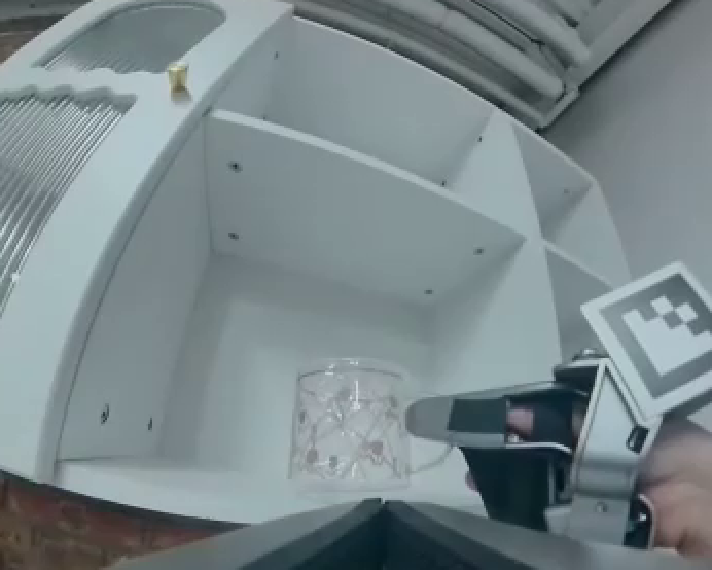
Prompt: The surface at (178, 258) closer than the surface at (564, 186)?
(A) No (B) Yes
Response: B

Prompt: distance from camera to the surface at (620, 461)?
(A) 0.058 meters (B) 0.123 meters (C) 0.084 meters (D) 0.179 meters
Response: C

Prompt: How far off is the surface at (208, 151) from whoever took this picture?
(A) 0.106 meters (B) 0.183 meters (C) 0.061 meters (D) 0.316 meters
Response: D

Prompt: Compute the depth of the surface at (457, 97) in camera coordinates.
(A) 0.529 meters (B) 0.331 meters
Response: A

Prompt: Using depth, how far is the surface at (178, 258) from the surface at (457, 97)?
(A) 0.529 meters (B) 0.848 meters
Response: A

